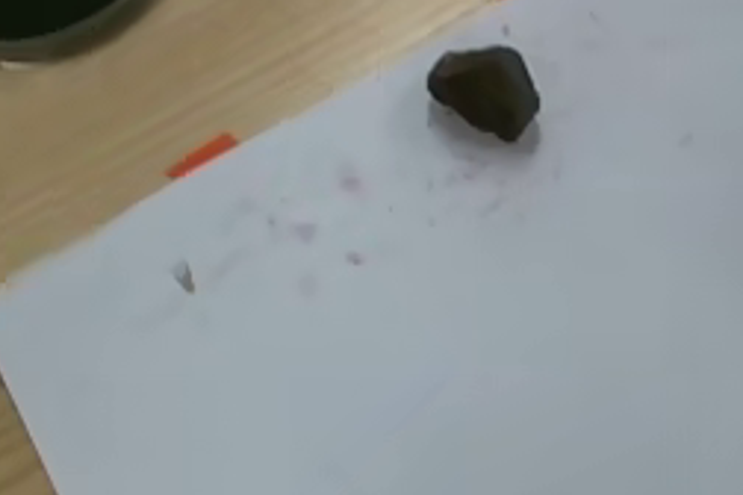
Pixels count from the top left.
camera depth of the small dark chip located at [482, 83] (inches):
11.4
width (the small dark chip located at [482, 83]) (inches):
1.0
